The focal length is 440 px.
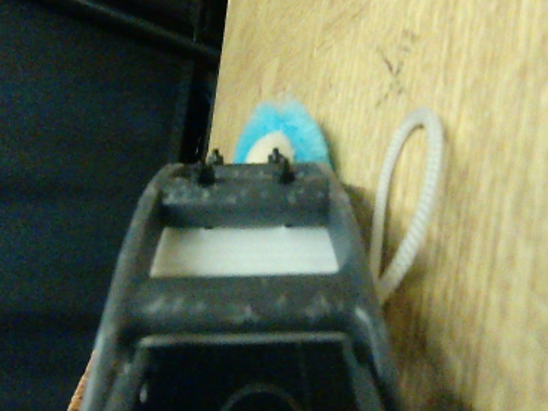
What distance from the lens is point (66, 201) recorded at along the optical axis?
0.589 metres

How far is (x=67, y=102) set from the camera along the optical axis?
1.929 feet

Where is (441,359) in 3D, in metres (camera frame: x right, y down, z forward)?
(0.019, 0.018, 0.054)

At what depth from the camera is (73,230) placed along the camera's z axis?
23.38 inches

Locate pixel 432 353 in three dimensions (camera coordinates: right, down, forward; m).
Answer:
(0.019, 0.018, 0.055)

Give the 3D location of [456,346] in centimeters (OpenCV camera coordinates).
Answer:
(2.0, 1.6, 5.2)

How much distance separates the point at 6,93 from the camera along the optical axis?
55.6cm

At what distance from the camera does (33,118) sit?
1.875 ft

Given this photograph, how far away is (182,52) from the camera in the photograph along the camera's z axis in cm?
65.0

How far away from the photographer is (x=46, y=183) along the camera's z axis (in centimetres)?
58.0

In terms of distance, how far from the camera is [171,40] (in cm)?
63.6

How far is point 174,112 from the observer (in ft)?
2.154
